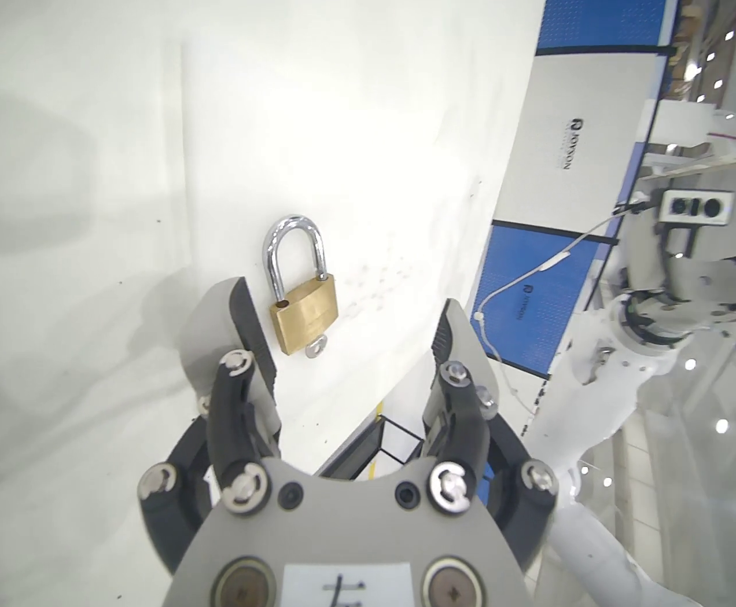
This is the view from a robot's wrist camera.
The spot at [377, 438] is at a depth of 245.7cm.
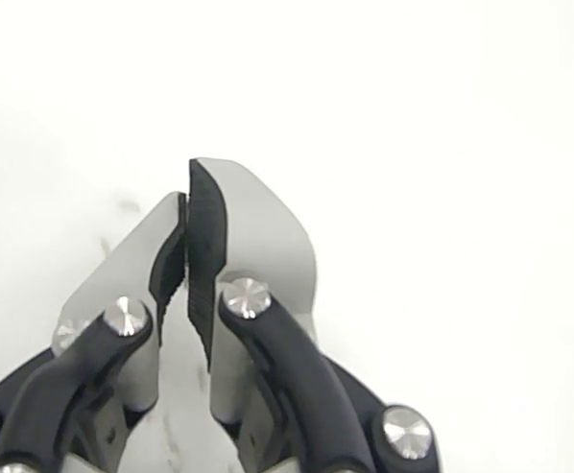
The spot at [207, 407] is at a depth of 14.4cm.
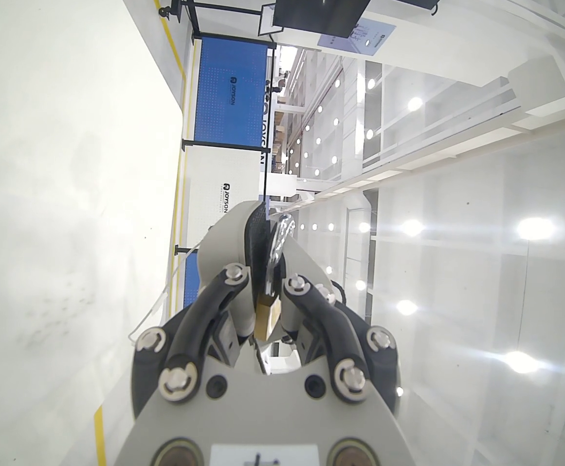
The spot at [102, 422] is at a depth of 160.2cm.
